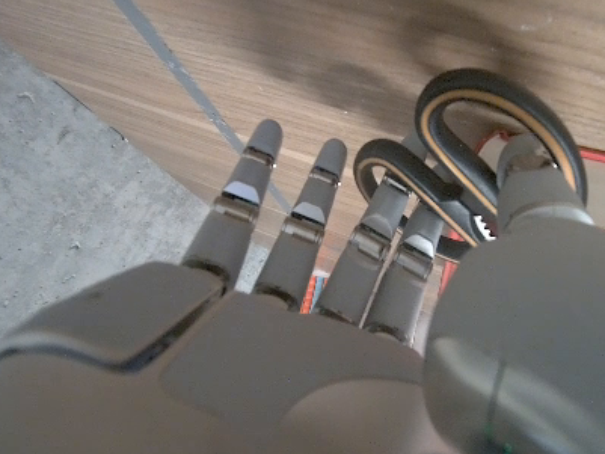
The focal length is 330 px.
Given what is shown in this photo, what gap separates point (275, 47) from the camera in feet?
0.586

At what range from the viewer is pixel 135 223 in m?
0.536

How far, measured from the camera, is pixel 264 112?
243mm

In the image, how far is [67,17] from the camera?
0.851 feet

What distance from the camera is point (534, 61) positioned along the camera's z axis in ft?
0.360

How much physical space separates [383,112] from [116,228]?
0.445 meters

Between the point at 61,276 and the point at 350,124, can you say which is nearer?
the point at 350,124

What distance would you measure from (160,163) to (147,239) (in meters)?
0.116

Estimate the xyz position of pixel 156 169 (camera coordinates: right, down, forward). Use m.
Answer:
(-0.202, -0.075, 0.537)

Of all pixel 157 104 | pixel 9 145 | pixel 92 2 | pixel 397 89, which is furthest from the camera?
pixel 9 145

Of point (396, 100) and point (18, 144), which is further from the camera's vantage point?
point (18, 144)

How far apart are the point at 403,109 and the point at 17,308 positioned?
46.9cm

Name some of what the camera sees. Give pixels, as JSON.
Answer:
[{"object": "scissors", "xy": [476, 142]}]

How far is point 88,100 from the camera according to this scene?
0.401m

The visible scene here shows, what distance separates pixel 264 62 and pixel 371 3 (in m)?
0.081

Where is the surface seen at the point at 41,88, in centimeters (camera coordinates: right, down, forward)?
(-25.1, -12.7, 39.7)

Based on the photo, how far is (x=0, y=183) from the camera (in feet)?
1.291

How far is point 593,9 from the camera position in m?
0.087
